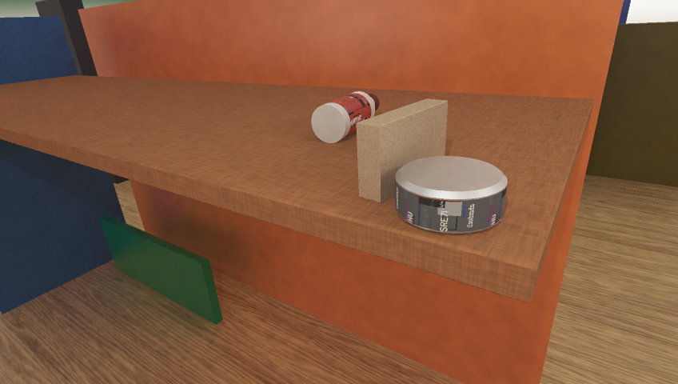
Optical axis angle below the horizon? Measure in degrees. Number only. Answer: 24
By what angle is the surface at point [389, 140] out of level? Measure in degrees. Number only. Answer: 90
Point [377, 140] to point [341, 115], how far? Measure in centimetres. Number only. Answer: 19
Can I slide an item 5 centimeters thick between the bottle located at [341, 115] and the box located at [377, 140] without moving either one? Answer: yep
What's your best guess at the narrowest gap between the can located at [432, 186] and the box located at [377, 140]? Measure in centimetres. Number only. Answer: 1
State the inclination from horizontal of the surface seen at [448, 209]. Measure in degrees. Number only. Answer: 90
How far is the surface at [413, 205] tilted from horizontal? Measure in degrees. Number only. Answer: 90
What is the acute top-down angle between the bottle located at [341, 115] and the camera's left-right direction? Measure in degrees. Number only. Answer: 63
